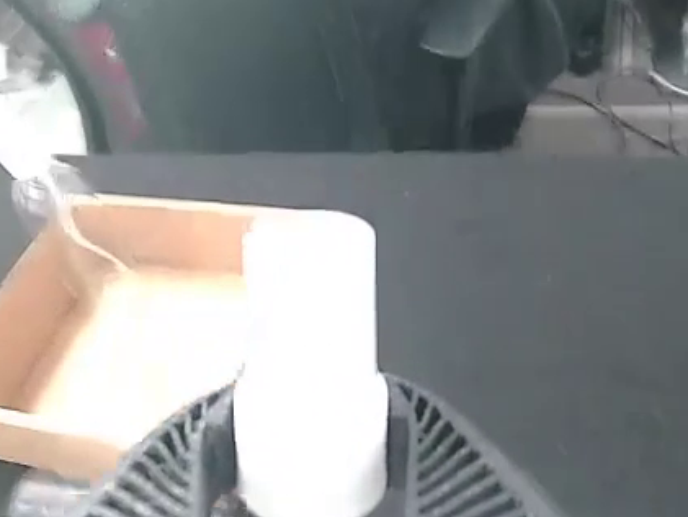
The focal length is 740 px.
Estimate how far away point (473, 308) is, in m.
0.379
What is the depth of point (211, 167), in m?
0.489
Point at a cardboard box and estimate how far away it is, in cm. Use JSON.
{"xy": [84, 350], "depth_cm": 40.3}
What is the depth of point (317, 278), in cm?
10.2
